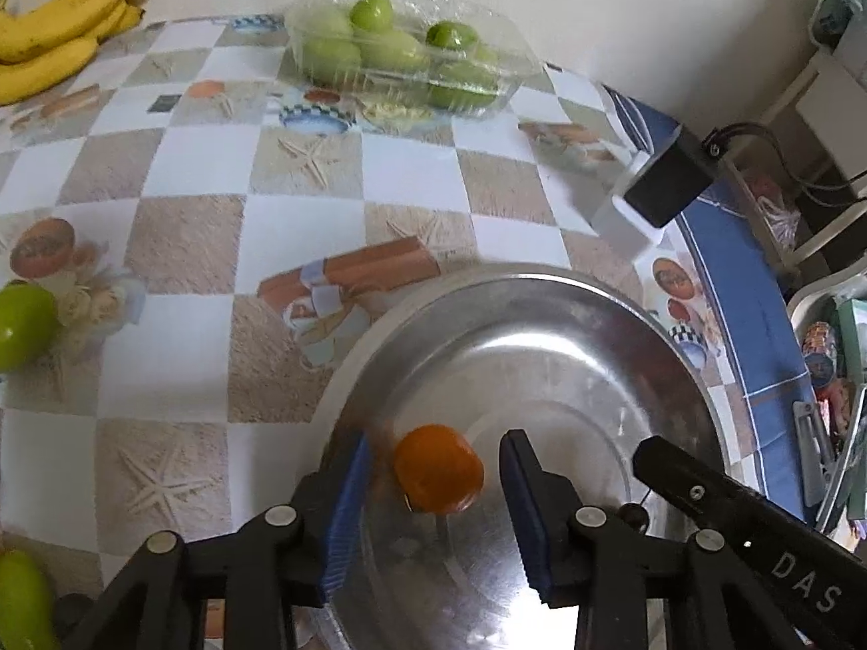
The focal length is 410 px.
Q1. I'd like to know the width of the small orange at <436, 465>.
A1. 3.0 centimetres

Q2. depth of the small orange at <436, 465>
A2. The depth is 14.3 centimetres.

